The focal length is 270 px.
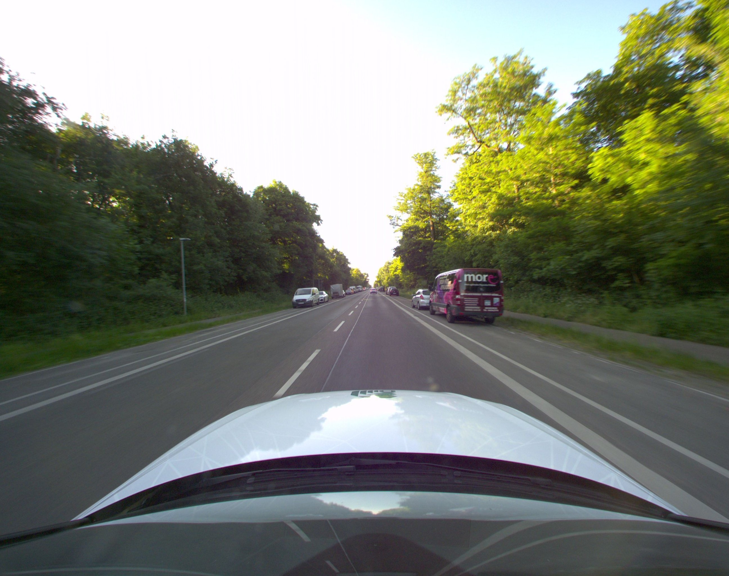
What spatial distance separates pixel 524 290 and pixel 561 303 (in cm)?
709

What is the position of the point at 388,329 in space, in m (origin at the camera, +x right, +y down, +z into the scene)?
(0.69, 1.55, 9.85)

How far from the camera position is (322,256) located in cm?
5656

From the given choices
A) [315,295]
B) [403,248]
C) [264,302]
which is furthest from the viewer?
[403,248]

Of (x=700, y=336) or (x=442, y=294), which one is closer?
(x=700, y=336)

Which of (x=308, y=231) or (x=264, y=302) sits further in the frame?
(x=308, y=231)

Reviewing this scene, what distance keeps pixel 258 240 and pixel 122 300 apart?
18.5 meters

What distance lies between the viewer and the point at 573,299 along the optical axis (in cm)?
1331

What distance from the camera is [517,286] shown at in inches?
752

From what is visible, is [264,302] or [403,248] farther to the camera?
[403,248]

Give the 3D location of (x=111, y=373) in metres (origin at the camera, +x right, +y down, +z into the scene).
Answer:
(-5.32, 1.77, 5.63)

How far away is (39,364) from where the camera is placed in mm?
6587

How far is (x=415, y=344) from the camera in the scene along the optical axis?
7351 mm

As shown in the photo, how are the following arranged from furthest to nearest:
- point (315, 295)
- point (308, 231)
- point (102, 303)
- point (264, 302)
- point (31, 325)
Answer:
point (308, 231) > point (264, 302) > point (315, 295) > point (102, 303) > point (31, 325)

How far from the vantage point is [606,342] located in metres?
7.08

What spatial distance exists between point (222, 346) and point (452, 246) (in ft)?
90.0

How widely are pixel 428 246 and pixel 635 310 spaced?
34.8 meters

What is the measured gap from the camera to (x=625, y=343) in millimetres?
6643

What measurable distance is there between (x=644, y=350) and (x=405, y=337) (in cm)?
568

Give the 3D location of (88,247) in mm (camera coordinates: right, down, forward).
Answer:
(-11814, -1597, 11445)

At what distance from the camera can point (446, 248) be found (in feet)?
103

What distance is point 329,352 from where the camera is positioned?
653cm

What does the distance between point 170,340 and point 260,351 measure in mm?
5092
